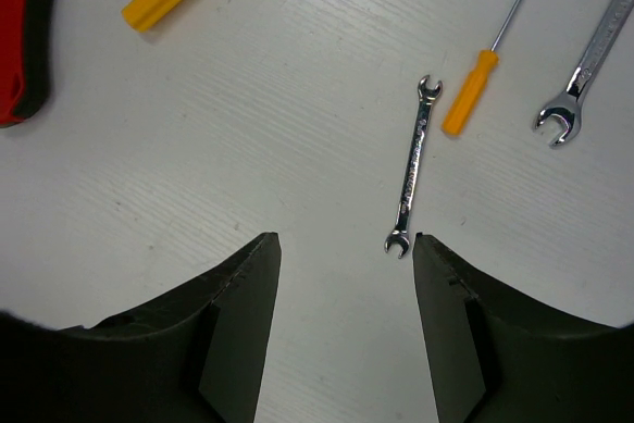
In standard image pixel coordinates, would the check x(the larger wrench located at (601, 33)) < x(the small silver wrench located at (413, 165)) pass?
no
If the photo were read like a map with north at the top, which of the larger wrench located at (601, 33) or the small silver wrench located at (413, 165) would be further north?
the larger wrench
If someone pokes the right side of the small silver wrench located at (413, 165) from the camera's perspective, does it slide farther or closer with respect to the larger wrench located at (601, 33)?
farther
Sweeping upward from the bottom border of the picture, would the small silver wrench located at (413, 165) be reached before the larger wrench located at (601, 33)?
yes
